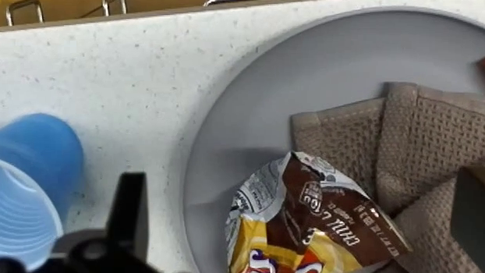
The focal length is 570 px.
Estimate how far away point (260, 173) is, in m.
0.386
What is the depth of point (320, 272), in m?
0.391
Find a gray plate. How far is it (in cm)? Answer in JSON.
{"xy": [352, 57], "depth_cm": 36.1}
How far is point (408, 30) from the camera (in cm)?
35.1
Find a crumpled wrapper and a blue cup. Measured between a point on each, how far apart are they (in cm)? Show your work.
Crumpled wrapper: pixel (313, 228), depth ≈ 35.4 cm
Blue cup: pixel (44, 150), depth ≈ 33.0 cm
Gap across the image ≈ 16.8 cm
Depth gap = 35.4 - 33.0 = 2.4 cm
Total distance = √(gap across the image² + depth gap²) = √(16.8² + 2.4²) = 17.0 cm
